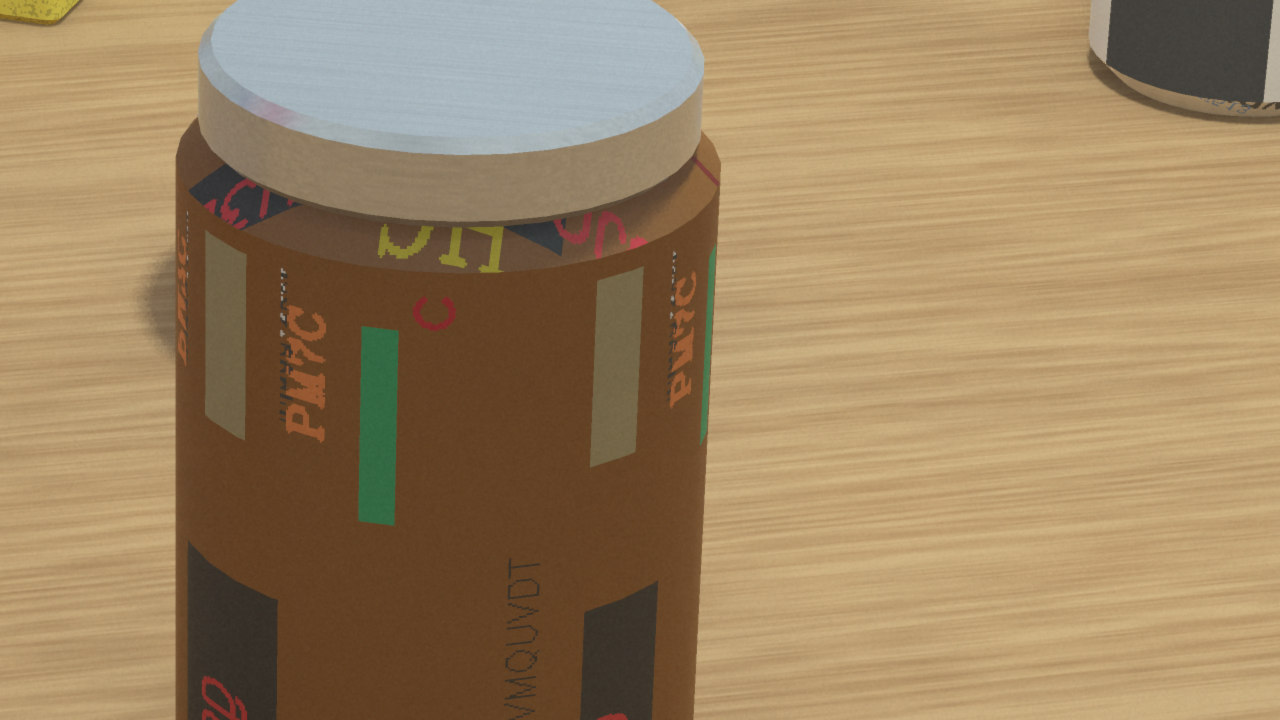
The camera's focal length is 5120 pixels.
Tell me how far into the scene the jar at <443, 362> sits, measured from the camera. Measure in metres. approx. 0.781 m
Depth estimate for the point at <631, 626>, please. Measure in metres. approx. 0.817 m
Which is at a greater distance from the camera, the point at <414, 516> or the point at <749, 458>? the point at <749, 458>
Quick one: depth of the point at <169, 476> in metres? approx. 0.973 m
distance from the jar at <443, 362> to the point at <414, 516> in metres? approx. 0.027 m
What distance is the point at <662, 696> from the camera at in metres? approx. 0.831 m
